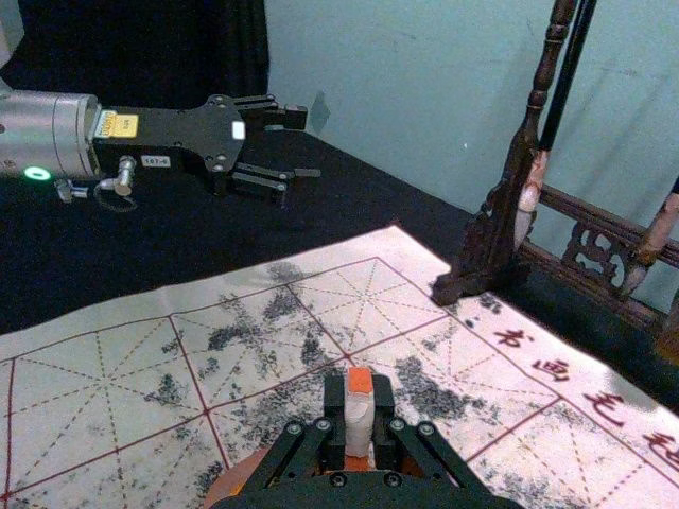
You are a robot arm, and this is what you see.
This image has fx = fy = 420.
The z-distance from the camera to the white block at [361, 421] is 141 mm.
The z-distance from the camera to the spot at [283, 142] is 725 mm.
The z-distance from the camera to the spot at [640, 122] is 334 mm.
